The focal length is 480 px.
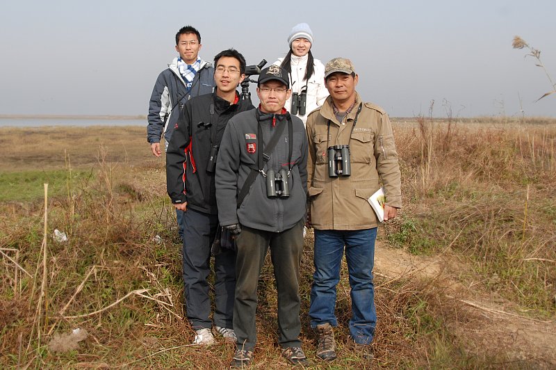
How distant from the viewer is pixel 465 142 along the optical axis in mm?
8734

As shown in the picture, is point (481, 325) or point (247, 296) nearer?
point (247, 296)

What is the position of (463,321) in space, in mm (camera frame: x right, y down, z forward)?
(1477, 1089, 3850)

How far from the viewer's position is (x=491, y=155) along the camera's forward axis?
8.38 meters

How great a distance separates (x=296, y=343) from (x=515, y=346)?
5.36 feet

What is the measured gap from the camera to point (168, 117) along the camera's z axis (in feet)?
15.2

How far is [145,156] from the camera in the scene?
1831 centimetres

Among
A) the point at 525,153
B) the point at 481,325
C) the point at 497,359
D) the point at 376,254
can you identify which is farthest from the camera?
the point at 525,153

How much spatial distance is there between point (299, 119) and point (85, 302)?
205 cm

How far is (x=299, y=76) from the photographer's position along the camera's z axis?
4434 mm

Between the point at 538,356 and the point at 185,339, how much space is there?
8.34 feet

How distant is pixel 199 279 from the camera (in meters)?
3.54

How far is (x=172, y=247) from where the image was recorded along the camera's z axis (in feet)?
13.9

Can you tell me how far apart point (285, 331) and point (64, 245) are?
1906 millimetres

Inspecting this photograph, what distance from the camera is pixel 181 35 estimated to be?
15.1ft

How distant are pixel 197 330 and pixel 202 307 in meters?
0.16

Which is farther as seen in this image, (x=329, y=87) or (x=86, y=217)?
(x=86, y=217)

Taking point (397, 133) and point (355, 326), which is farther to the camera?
point (397, 133)

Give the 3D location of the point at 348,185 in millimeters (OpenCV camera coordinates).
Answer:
(482, 2, 3301)

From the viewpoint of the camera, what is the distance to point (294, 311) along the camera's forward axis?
330 centimetres

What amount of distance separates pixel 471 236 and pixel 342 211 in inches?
113

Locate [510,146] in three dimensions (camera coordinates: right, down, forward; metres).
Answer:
(4.18, -0.69, 8.68)

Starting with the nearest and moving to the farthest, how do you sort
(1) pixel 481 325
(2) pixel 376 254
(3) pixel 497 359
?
(3) pixel 497 359 → (1) pixel 481 325 → (2) pixel 376 254
